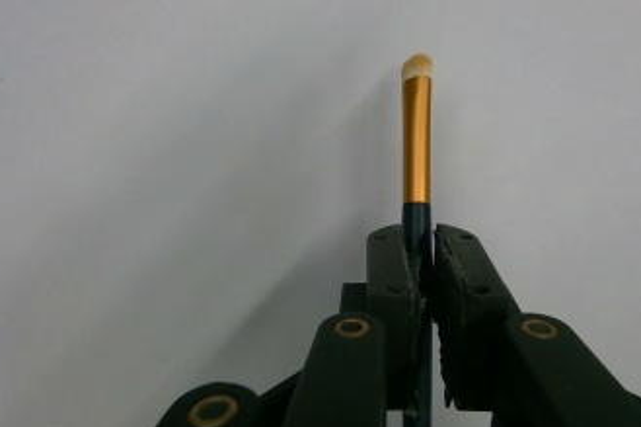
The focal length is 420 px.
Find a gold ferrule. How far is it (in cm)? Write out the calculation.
Position in the image: (415, 125)
Edge pixels: (415, 77), (415, 201)
Size in pixels = 201 - 77 = 124 px
Actual size ~ 2.8 cm
Distance = focal length * actual size / size in pixels = 420 * 2.8 / 124 = 9.5 cm
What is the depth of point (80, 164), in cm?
12.9
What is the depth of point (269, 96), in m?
0.138
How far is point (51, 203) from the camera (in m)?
0.126
